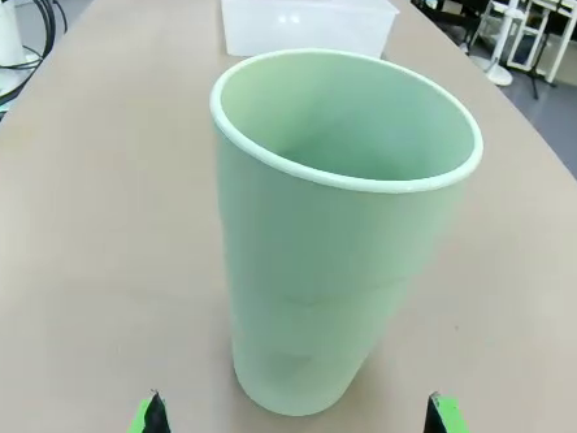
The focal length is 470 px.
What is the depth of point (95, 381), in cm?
23.5
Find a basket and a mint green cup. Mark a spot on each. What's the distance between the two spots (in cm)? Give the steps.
Basket: pixel (282, 3), depth ~ 46.0 cm
Mint green cup: pixel (348, 155), depth ~ 19.4 cm
Difference in the image plane ~ 24.6 cm
Depth difference = 46.0 - 19.4 = 26.6 cm
Total distance = sqrt(difference in the image plane**2 + depth difference**2) = sqrt(24.6**2 + 26.6**2) = 36.2 cm
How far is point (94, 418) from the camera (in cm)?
22.1
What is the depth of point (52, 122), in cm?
39.7
